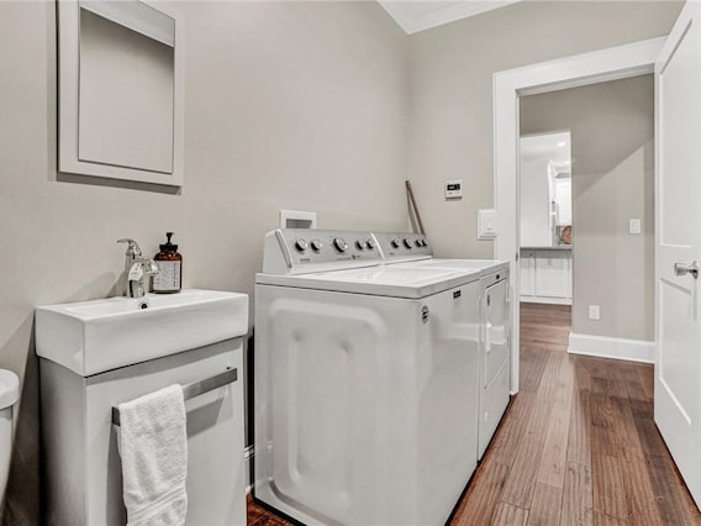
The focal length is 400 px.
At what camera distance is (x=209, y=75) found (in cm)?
148

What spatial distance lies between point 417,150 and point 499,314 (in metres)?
1.42

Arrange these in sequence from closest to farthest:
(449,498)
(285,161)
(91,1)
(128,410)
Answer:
(128,410)
(91,1)
(449,498)
(285,161)

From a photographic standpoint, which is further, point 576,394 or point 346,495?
point 576,394

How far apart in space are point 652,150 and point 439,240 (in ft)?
6.22

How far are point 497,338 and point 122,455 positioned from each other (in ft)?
5.24

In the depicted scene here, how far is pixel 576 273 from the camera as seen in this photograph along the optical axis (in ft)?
11.3

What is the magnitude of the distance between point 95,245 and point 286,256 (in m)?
0.57

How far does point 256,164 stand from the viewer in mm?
1678

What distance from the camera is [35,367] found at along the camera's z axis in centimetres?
106

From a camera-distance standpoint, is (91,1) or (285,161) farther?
(285,161)

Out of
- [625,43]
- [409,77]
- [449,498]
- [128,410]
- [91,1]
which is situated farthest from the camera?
[409,77]

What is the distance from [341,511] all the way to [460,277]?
86 cm

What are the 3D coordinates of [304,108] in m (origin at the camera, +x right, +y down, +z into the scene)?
(-0.22, -0.74, 1.94)

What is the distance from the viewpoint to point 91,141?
1149mm

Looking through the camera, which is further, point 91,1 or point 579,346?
point 579,346

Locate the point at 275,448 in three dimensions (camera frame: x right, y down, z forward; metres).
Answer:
(-0.27, 0.66, 1.45)

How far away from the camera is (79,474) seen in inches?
36.9

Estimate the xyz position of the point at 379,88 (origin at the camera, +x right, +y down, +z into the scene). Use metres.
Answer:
(0.19, -1.11, 2.54)

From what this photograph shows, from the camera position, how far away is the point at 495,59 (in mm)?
2556

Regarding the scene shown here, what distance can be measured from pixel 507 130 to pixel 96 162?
221cm

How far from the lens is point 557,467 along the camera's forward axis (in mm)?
1689

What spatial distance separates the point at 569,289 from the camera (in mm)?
5800
